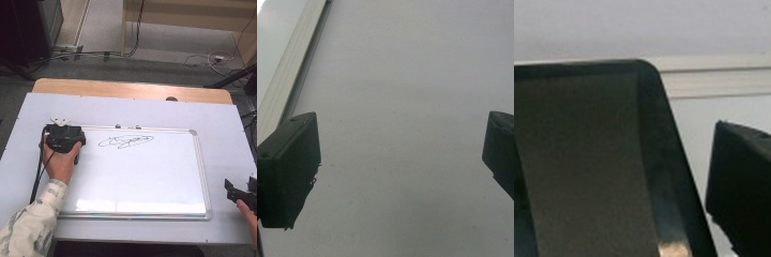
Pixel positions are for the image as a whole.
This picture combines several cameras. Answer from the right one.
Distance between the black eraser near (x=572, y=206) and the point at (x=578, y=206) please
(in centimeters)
~0.1 cm
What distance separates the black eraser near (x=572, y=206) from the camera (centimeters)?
~7.8 cm
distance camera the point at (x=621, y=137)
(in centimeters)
~8.8 cm
